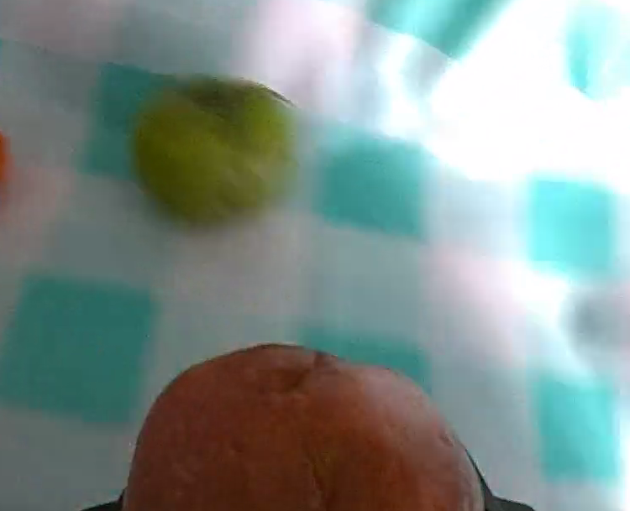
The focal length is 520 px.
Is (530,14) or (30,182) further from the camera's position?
(30,182)

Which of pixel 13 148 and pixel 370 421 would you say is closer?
pixel 370 421

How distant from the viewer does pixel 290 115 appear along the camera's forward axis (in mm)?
229

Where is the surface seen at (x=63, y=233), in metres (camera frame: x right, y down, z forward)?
(-0.112, -0.013, 0.214)

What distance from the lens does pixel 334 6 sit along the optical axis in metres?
0.200

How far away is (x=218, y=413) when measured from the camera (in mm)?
75

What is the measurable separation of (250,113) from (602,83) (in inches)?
6.60

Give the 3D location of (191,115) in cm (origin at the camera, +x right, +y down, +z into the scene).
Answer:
(-5.1, -6.1, 21.1)

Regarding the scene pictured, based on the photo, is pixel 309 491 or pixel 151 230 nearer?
pixel 309 491

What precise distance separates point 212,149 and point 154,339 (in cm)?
8.1

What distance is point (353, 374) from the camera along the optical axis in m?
0.087

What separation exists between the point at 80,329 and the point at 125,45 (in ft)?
0.395

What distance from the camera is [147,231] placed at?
8.86 inches

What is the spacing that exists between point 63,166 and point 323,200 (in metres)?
0.126

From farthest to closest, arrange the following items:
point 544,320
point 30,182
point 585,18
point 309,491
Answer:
point 544,320 → point 30,182 → point 585,18 → point 309,491

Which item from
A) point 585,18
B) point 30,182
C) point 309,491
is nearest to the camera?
point 309,491

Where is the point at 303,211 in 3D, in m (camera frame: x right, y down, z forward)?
(-0.005, -0.021, 0.253)

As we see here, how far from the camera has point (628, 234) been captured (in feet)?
0.844

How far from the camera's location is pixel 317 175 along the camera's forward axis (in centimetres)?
25.4

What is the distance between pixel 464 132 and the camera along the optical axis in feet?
0.797

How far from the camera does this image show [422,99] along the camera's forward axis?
0.233m

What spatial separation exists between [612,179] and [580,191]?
0.073ft

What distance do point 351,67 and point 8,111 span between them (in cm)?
15.4
